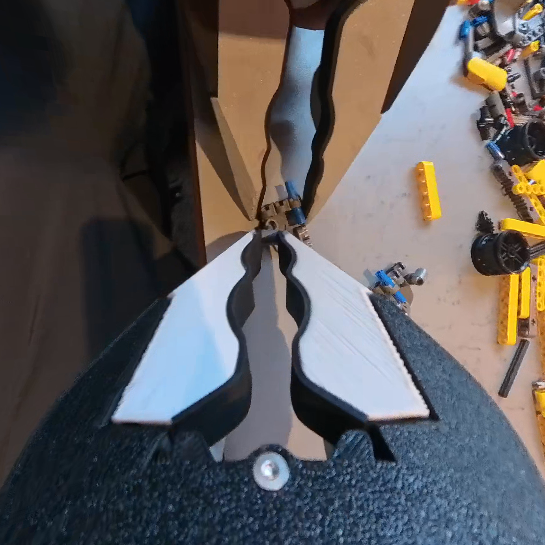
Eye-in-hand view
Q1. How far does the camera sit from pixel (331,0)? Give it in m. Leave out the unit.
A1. 0.134

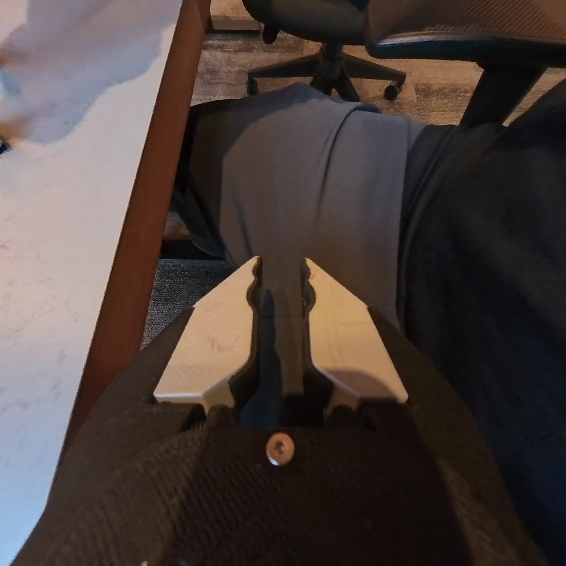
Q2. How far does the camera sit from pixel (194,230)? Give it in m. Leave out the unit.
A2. 0.229

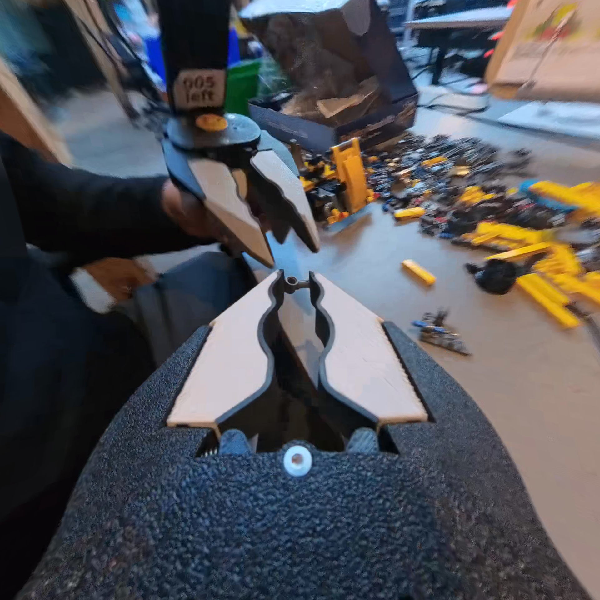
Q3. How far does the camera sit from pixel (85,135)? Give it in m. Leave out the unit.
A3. 3.644

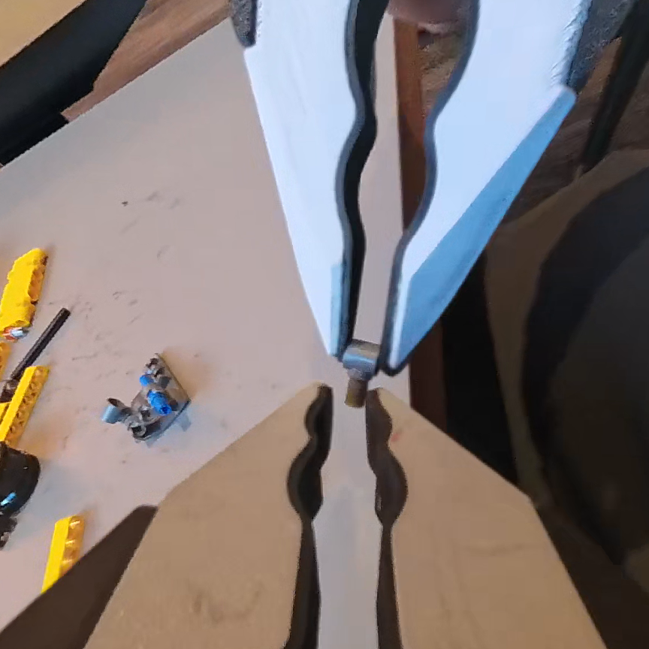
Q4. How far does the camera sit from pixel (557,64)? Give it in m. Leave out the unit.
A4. 0.119

